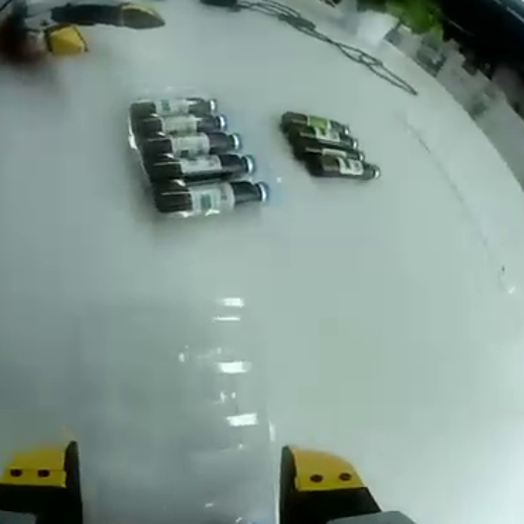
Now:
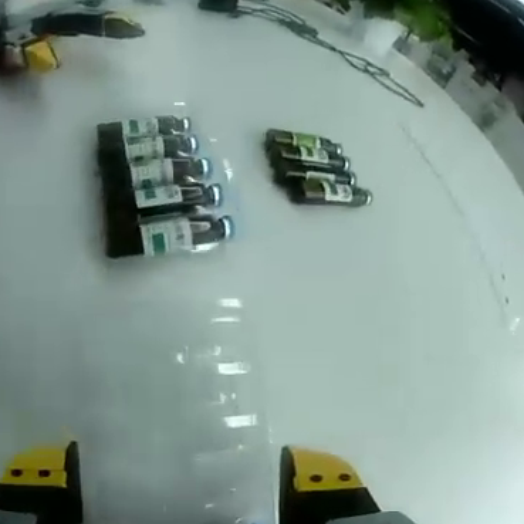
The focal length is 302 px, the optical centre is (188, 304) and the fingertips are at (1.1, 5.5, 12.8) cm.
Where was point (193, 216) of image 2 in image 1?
[233, 181]
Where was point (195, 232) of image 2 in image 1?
[237, 194]
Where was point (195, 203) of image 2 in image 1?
[232, 171]
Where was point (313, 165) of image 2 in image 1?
[327, 143]
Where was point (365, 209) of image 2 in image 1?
[374, 183]
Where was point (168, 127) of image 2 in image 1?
[196, 107]
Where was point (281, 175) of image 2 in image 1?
[300, 151]
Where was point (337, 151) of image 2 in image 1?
[345, 132]
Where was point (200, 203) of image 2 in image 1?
[237, 171]
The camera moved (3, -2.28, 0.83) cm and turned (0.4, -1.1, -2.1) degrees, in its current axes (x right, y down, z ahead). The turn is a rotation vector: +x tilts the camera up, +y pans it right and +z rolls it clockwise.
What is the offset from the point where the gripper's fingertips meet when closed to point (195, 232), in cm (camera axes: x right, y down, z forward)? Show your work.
Match in image 1: (237, 194)
Lens distortion: small
Without the rotation = (237, 194) rotated by (-0.4, 1.1, 2.1) degrees = (247, 198)
Shift in x = 247 - 195 = 52 px
Pixels from centre = 247 - 188 = 59 px
Depth = (focal length * move right - pixels from centre * move ahead) / shift = (302 * 3 - 59 * 0.83) / 52 = (906 - 48.97) / 52 = 857.03 / 52 = 16.5 cm
Right of the camera = (x - centre x) * depth / focal length = (195 - 188) * 16.5 / 302 = 0.4 cm
Down from the camera = (y - centre y) * depth / focal length = (232 - 304) * 16.5 / 302 = -3.9 cm
Offset = (right, down, depth) - fingertips = (0.4, -3.9, 16.5) - (1.1, 5.5, 12.8) = (-0.7, -9.4, 3.7) cm
Between the fingers? no
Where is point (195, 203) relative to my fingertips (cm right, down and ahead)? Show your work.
Match in image 1: (232, 171)
Lens distortion: too large to triangulate
Estimated depth ≈ 16.5 cm
Right of the camera ≈ 0.4 cm
Down from the camera ≈ -5.7 cm
Offset = (right, down, depth) - fingertips = (0.4, -5.7, 16.5) - (1.1, 5.5, 12.8) = (-0.7, -11.2, 3.7) cm
Between the fingers? no
